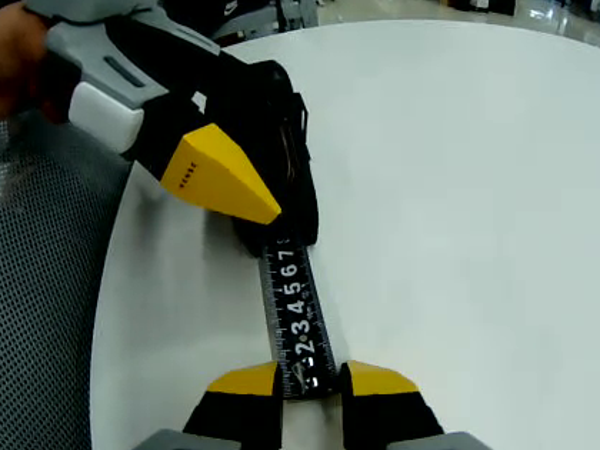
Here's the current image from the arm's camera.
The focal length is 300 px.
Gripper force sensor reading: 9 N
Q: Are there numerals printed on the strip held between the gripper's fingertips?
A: Yes, numerals are printed along the strip.
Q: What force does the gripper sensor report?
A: 9 N
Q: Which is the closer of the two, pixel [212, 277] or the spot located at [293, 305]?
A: The spot located at [293, 305]
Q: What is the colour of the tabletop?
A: The tabletop is white.
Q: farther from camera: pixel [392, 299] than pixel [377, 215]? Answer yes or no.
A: No
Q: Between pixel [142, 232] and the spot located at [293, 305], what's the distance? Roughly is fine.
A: 5 inches
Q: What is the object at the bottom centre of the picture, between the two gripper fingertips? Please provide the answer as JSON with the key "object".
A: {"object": "measuring tape or ruler"}
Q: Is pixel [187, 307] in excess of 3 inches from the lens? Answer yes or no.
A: Yes
